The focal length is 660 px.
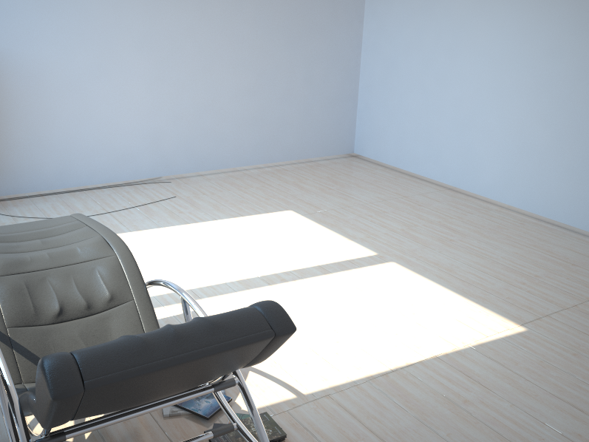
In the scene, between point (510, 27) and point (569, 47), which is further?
point (510, 27)

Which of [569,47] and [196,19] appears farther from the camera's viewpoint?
[196,19]

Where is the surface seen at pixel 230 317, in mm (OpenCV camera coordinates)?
(-194, 291, 1967)

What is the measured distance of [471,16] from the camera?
6368 millimetres

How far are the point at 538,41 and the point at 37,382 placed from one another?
17.5 feet

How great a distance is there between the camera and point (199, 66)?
665 centimetres

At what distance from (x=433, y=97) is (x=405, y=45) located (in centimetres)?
70

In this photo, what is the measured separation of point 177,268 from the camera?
465cm

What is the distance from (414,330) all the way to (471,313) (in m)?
0.47

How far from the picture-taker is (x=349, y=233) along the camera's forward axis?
551 cm

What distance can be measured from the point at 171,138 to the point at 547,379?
14.7ft

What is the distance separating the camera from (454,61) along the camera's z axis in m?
6.62

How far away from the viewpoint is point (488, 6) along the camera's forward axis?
618cm

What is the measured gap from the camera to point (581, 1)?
214 inches

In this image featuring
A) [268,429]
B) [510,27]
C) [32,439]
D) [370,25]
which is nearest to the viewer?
[32,439]

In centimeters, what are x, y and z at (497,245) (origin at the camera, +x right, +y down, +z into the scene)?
(166, 20, 537)

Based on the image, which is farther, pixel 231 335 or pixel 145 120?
pixel 145 120

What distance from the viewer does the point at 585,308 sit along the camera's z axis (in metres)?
4.32

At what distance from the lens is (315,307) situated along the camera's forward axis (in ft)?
13.7

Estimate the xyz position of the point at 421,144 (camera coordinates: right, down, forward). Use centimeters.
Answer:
(138, -83, 717)

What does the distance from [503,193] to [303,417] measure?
402cm

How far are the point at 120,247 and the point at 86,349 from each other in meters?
1.43

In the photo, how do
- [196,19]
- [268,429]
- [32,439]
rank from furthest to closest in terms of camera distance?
[196,19] > [268,429] > [32,439]
